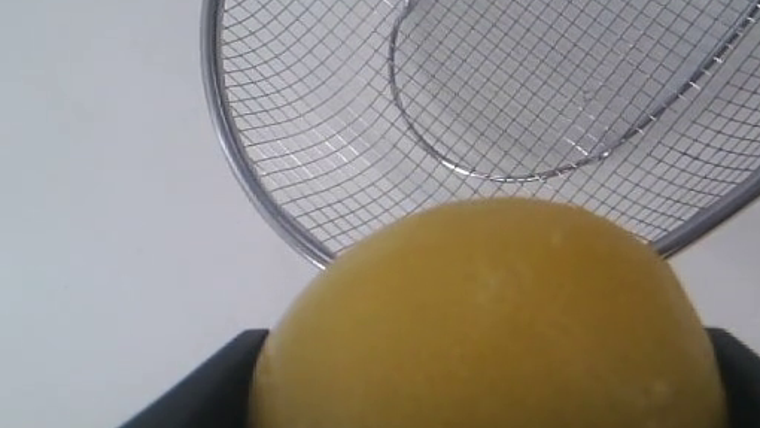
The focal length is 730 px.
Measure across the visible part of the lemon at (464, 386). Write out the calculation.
Physical size ~ 6.0 cm
Edge pixels: (254, 386), (720, 386)
Size in pixels = 720 - 254 = 466 px
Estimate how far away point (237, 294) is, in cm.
31.3
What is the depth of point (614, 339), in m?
0.09
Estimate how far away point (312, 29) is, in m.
0.32
